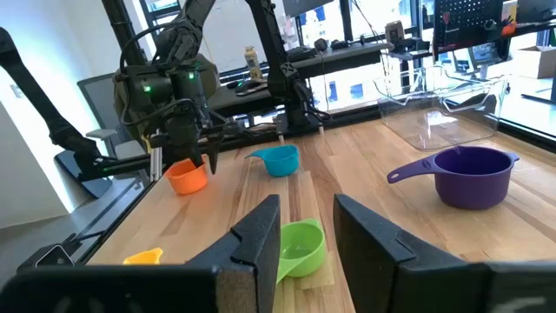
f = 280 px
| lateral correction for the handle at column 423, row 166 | Right |
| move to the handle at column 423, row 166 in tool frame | 172 millimetres to the right, 85 millimetres down, 246 millimetres forward |
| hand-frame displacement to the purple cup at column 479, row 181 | 217 millimetres to the right, 85 millimetres down, 201 millimetres forward |
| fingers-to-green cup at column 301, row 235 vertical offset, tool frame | 156 millimetres down |
